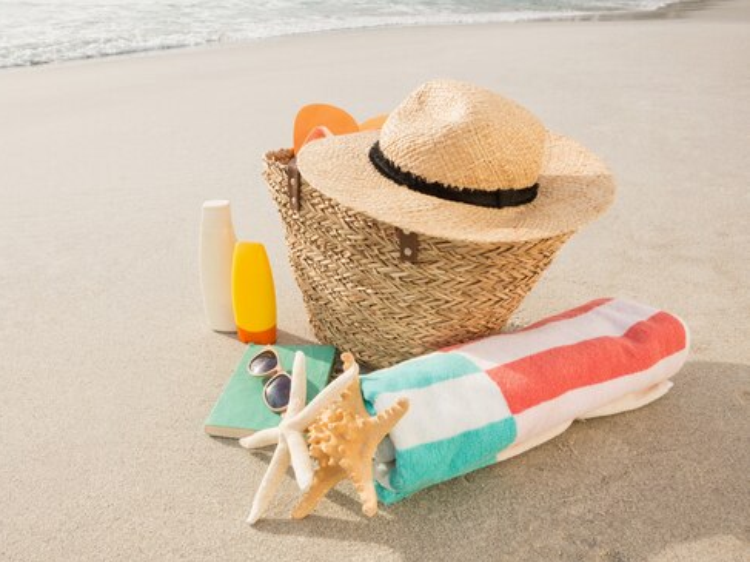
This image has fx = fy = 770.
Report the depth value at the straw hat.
approx. 837 mm
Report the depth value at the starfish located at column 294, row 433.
approx. 799 mm
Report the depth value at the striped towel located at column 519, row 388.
approx. 819 mm
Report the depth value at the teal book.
approx. 975 mm
